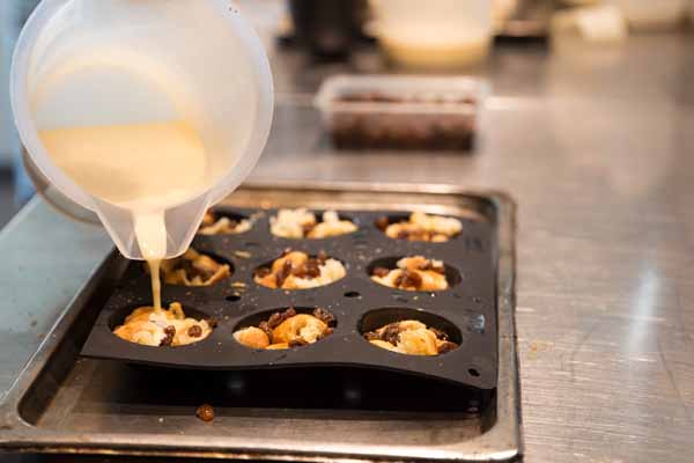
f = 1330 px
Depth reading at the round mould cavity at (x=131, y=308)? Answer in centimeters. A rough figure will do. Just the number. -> 91
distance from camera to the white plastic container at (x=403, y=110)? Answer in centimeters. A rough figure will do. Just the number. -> 132
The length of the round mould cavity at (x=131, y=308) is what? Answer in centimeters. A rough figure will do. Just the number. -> 7
